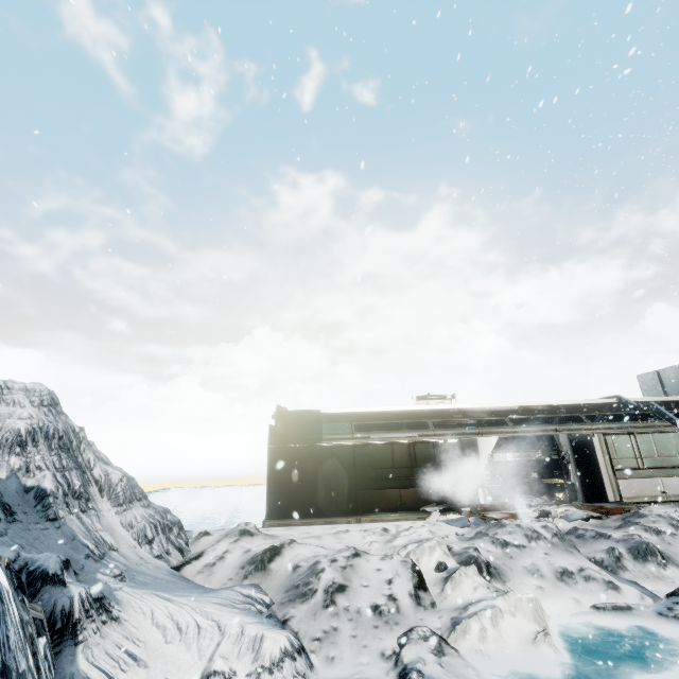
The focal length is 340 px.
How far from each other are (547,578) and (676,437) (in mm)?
11441

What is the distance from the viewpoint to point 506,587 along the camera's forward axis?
8031 mm

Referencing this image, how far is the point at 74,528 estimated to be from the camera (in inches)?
294

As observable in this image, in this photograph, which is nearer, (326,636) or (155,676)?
(155,676)

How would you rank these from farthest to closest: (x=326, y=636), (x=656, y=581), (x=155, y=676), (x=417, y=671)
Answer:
(x=656, y=581), (x=326, y=636), (x=417, y=671), (x=155, y=676)

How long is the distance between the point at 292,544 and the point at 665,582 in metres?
9.42

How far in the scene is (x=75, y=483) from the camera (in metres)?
8.34

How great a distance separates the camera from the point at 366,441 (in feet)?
47.6

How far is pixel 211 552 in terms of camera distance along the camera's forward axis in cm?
941

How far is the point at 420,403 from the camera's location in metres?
20.6

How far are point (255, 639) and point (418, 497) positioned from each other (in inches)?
368

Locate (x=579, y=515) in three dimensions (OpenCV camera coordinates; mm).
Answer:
(8444, 6170, 11930)

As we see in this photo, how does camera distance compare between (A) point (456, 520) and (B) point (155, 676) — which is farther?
(A) point (456, 520)

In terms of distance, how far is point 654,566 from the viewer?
344 inches

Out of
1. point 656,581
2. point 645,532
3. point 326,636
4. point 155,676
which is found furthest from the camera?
point 645,532

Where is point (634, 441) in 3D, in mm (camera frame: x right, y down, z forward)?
(12626, 4375, 14508)

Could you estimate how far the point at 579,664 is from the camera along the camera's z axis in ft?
19.9

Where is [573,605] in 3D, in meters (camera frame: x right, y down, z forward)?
(5.20, 5.90, 7.54)

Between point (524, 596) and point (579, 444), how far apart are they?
9991 millimetres

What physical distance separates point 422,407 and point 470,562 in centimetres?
983

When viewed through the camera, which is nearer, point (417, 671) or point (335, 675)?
point (417, 671)

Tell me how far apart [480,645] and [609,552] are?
5.58m

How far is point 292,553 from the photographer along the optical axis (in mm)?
9172
